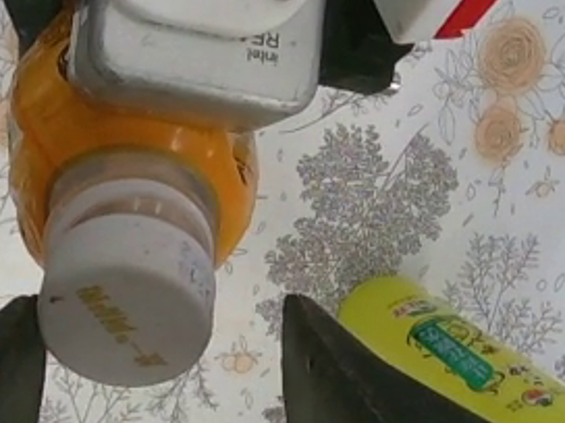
If the robot turns its camera a little to the right, does the white cap @ (131, 280) move toward the middle of the view? Answer: No
Gust hitting the orange bottle @ (136, 200) on its centre-facing side: would it move right or left in the photo? Answer: Left
Sliding the yellow bottle @ (404, 324) away from the orange bottle @ (136, 200)? Push it left or right, as the camera sees it? Answer: Right
Measuring distance in pixels from the image's bottom edge, which of the white cap @ (131, 280) or the orange bottle @ (136, 200) is closer? Answer: The white cap
Pushing it toward the image centre, which direction does the white cap @ (131, 280) go: right or left? Answer: Right
Would nudging the camera leftward bring the yellow bottle @ (404, 324) closer to the middle of the view? Answer: No
